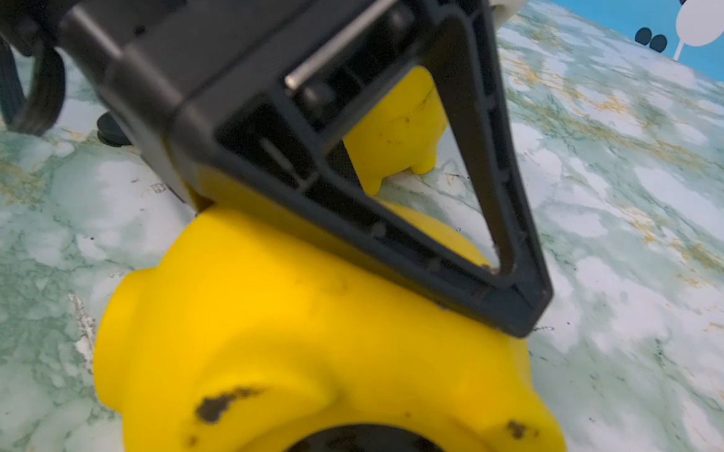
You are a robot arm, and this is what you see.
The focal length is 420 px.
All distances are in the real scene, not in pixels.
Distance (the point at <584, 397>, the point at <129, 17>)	8.2 inches
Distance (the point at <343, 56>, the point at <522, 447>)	3.2 inches
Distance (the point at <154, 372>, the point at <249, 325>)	0.9 inches
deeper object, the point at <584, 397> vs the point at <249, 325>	the point at <584, 397>
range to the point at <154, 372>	3.2 inches
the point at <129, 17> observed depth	3.1 inches
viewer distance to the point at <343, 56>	3.2 inches
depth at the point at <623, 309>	8.7 inches
